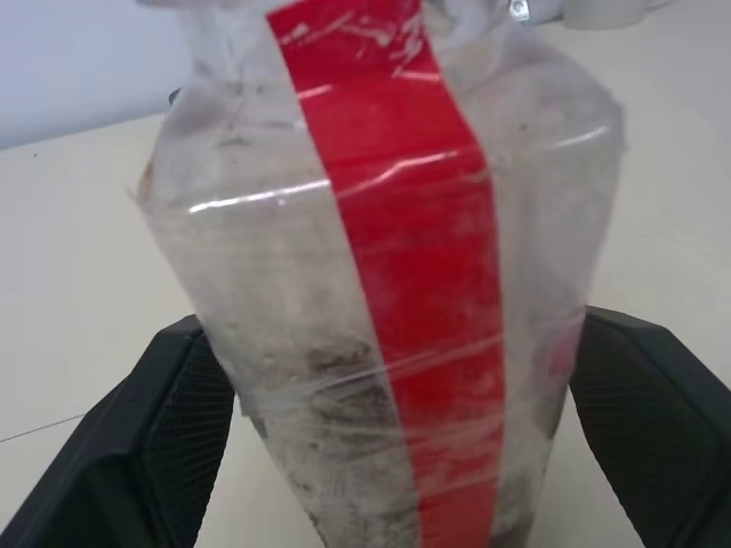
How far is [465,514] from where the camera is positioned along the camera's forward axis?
74 mm

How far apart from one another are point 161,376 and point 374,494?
0.120ft

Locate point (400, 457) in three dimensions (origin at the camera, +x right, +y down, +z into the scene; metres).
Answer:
(0.005, 0.026, 0.065)

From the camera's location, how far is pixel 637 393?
6.9 centimetres

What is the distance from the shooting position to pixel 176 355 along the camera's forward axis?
0.070 meters

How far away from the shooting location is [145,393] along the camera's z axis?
2.49 inches

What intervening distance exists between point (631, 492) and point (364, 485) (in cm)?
4.2

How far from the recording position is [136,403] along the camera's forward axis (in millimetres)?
62

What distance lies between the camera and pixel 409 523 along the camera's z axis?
0.073 metres

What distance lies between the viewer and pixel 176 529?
0.209 feet

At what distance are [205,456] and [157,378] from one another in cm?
1.6

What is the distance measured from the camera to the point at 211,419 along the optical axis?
0.075 metres

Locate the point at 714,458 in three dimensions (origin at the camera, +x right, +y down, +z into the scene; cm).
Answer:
(4.5, 2.4, 5.8)

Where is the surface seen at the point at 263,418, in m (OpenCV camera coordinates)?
(-0.016, 0.022, 0.068)

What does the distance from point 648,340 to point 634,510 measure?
27 mm

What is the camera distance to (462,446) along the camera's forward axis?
66 millimetres

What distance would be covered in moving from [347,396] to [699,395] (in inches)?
1.90
